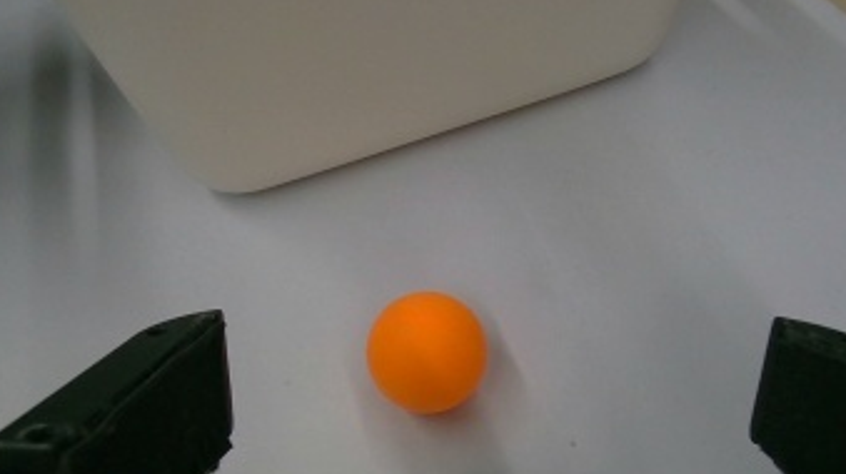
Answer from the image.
- Would you mind estimating how wide the ball at (425,350) is? In millimeters, please. Roughly is fine.
= 38
- Give me the range from the camera to the bin at (370,63). In millimeters, please. Roughly is fine.
= 204
- What distance is the ball at (425,350) from the camera at? In millimeters, please. Roughly is fine.
= 167
